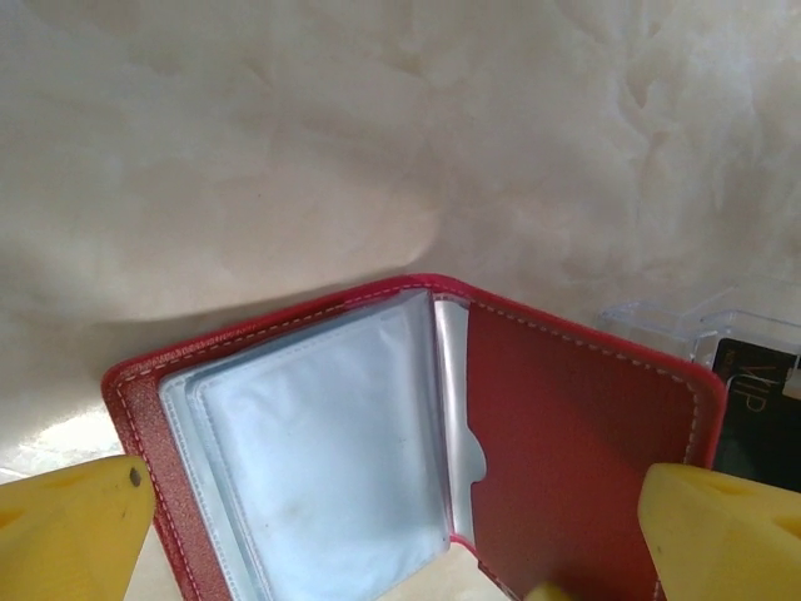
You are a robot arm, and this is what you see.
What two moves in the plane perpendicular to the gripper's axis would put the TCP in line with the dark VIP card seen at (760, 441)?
Move the gripper 13.4 cm right and 5.2 cm down.
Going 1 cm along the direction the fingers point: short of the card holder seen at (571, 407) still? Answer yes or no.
yes
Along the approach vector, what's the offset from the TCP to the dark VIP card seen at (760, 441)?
About 7.1 cm, forward only.
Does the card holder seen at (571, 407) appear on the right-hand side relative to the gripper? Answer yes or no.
yes
